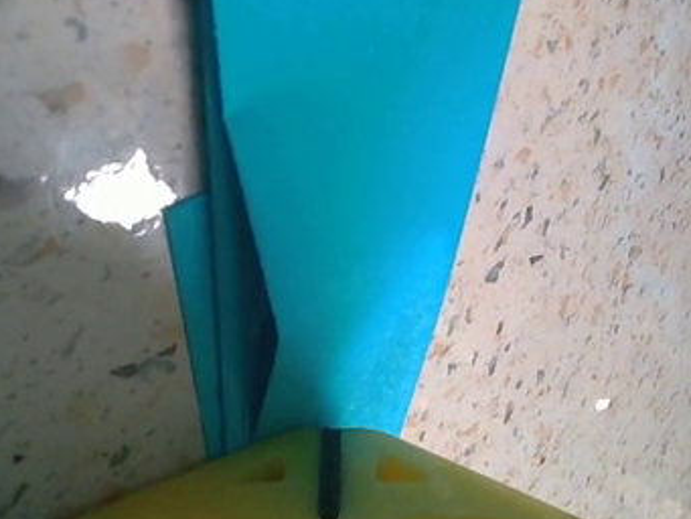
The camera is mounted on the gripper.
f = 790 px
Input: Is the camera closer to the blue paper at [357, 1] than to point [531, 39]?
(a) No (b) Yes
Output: b
